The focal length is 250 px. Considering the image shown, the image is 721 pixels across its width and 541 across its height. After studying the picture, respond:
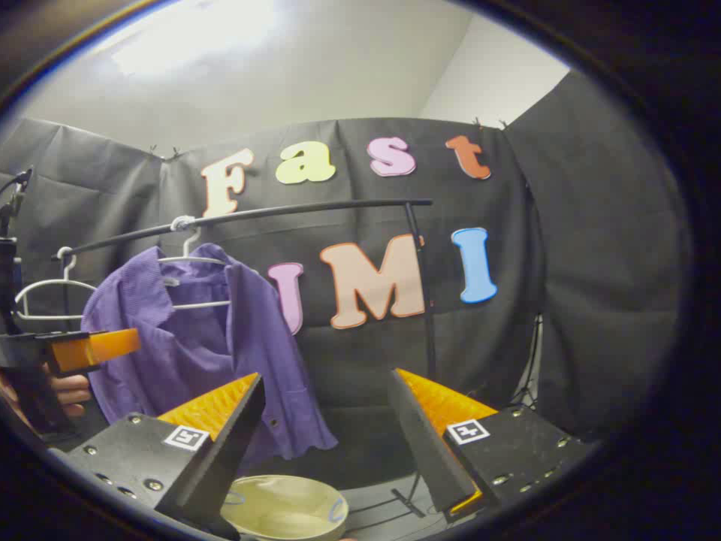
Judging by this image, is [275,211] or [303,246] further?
[303,246]

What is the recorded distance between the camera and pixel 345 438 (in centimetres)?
71.3

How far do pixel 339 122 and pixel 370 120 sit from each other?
0.146 m

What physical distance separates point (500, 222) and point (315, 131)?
0.907 m

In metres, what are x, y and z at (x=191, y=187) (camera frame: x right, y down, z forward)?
(-0.727, -0.431, 0.804)

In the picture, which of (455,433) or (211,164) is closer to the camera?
(455,433)

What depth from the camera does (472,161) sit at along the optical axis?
896 mm

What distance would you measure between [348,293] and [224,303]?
441mm

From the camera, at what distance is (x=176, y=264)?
0.371 meters

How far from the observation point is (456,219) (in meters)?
0.846

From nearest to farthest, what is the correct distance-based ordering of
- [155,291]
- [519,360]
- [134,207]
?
[155,291] → [134,207] → [519,360]

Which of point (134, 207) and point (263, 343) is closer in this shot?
point (263, 343)

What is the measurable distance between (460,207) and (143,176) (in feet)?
4.492

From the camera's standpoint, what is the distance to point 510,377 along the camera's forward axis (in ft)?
2.533

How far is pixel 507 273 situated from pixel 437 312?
0.351m

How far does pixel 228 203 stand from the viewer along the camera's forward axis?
79.2cm

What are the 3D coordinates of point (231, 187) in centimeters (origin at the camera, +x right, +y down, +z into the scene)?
(-50.0, -38.5, 80.4)

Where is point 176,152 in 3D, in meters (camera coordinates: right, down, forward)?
(-0.940, -0.740, 0.850)

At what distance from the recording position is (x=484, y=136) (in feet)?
3.075

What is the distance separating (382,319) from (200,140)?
142.1cm

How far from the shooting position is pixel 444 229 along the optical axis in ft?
2.740

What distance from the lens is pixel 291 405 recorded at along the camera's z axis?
453mm

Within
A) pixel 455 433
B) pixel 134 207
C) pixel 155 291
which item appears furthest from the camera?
pixel 134 207
